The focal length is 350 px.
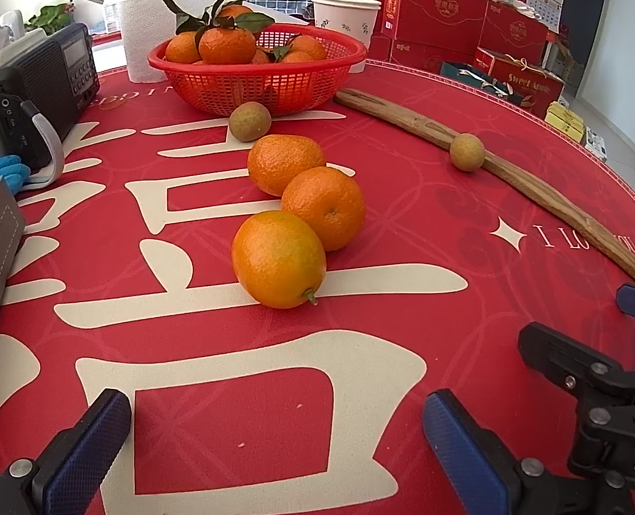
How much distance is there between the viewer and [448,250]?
0.17 metres

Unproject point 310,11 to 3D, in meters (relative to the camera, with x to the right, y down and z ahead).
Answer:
(0.006, -1.042, 1.206)

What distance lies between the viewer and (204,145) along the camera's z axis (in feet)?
0.70

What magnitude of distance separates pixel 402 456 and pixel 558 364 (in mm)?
69

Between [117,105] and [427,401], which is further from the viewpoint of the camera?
[117,105]

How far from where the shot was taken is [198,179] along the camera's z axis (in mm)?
189

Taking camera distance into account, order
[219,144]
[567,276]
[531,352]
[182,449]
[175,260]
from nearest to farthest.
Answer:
[182,449] → [531,352] → [175,260] → [567,276] → [219,144]

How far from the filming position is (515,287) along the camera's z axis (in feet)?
0.52

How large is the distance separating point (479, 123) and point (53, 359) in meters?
0.37

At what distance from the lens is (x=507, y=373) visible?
0.13 m

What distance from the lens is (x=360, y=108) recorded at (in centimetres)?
26.1

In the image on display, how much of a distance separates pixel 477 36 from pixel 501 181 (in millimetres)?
1385

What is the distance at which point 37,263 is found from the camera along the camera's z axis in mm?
138

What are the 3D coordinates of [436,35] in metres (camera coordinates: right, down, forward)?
(0.494, -0.886, 1.128)

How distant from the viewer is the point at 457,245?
0.567 feet

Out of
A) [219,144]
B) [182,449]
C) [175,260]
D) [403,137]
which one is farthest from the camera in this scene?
[403,137]

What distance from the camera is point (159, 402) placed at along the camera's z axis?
105 mm

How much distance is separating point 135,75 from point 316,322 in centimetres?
33.9

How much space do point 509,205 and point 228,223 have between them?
0.18 meters

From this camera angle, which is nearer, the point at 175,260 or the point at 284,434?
the point at 284,434

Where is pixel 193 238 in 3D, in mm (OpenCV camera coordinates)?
(-58, -10, 158)

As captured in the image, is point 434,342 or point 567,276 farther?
point 567,276

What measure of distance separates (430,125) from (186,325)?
22.5cm
